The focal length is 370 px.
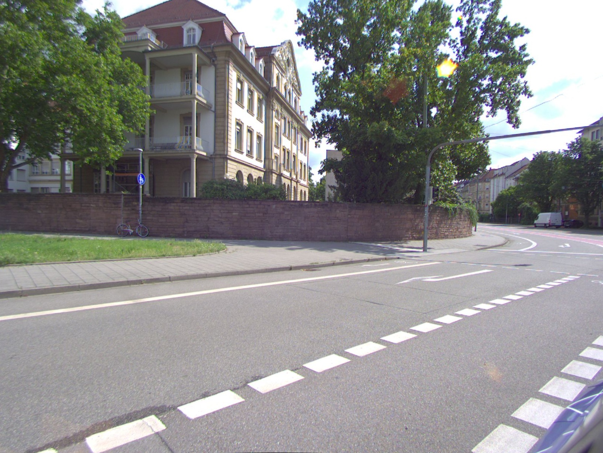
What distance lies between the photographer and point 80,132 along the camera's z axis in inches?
882

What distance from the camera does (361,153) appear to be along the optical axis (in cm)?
2473

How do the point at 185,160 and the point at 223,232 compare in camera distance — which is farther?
the point at 185,160

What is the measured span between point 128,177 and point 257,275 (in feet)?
96.5

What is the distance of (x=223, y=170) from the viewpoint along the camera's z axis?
32.6 m

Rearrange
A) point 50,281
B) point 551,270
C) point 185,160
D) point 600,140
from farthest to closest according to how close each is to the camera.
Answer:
point 600,140 > point 185,160 > point 551,270 > point 50,281

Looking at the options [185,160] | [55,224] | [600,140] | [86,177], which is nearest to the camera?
[55,224]

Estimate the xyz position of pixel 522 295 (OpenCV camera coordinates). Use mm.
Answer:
(4447, 1344, 7879)

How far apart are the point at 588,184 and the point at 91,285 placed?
76.8 meters

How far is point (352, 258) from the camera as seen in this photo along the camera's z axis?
45.7 feet

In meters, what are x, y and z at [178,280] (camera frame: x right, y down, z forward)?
(-3.01, 1.26, 8.99)

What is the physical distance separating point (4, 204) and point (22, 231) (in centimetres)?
236

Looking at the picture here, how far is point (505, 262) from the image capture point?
563 inches

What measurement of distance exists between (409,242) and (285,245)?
30.5ft

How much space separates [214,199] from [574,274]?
52.3 ft

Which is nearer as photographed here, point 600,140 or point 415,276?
point 415,276

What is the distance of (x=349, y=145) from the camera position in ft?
81.9

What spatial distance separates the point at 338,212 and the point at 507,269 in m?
11.2

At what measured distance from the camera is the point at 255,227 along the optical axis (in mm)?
21026

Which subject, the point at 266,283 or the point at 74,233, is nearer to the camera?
the point at 266,283

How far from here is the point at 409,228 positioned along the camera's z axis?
25.3 meters

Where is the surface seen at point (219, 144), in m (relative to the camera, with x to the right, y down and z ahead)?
(-7.26, -6.97, 32.51)

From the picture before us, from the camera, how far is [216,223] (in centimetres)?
2064
